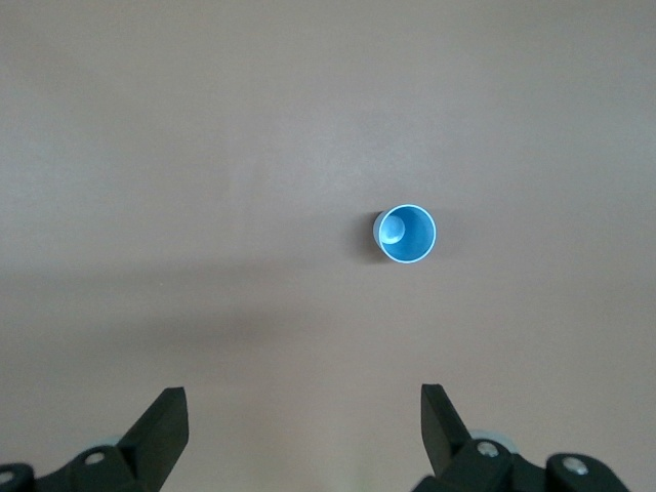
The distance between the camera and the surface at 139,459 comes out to 11 centimetres.
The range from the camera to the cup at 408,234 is 62 centimetres.
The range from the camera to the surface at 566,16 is 61 centimetres.
